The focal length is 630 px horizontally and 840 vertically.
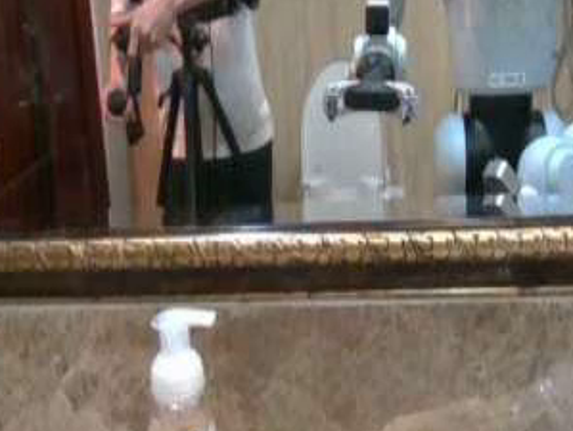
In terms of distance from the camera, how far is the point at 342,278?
534mm

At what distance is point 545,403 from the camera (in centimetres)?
53.5

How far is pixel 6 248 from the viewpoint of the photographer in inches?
21.59

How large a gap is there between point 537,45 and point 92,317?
1.862 ft

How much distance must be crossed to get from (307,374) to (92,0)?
1.654m

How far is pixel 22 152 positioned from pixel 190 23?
1.223 m

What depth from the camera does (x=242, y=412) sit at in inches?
22.32

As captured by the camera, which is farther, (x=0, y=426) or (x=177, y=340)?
(x=0, y=426)

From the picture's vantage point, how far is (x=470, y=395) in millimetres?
537

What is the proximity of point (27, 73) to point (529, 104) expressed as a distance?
1.675 metres

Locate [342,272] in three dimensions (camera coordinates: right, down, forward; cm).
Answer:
(4.8, 3.7, 53.4)

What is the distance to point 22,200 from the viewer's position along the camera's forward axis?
6.838 feet

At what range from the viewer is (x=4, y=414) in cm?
62.0

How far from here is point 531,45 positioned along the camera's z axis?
2.498 ft

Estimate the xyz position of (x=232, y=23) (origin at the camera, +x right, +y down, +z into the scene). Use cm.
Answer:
(-9.4, -25.6, 113.1)

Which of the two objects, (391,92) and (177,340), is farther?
(391,92)

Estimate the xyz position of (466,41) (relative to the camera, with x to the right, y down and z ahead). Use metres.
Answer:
(0.223, -0.161, 0.766)

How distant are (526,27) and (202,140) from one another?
620 mm

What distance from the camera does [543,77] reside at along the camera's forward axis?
0.768m
